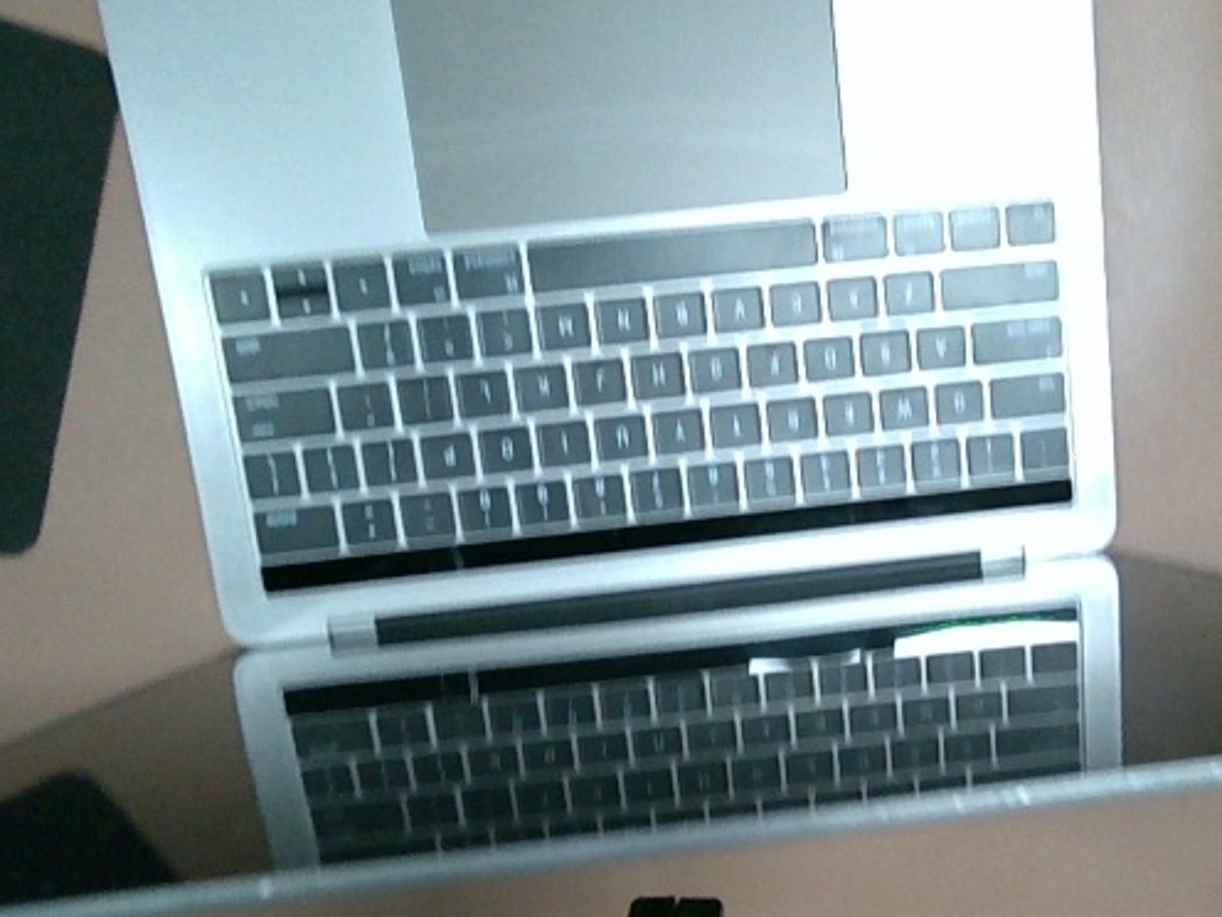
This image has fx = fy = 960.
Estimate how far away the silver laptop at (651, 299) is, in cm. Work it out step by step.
Real span: about 30.0 cm
Edge pixels: (166, 322), (1101, 278)
Span in the image = sqrt((1101 - 166)^2 + (322 - 278)^2) = 936 px
Depth = focal length * real span / span in the image = 960 * 30.0 / 936 = 30.8 cm
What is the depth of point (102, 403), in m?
0.304
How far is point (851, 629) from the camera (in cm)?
32.3
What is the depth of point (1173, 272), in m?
0.321
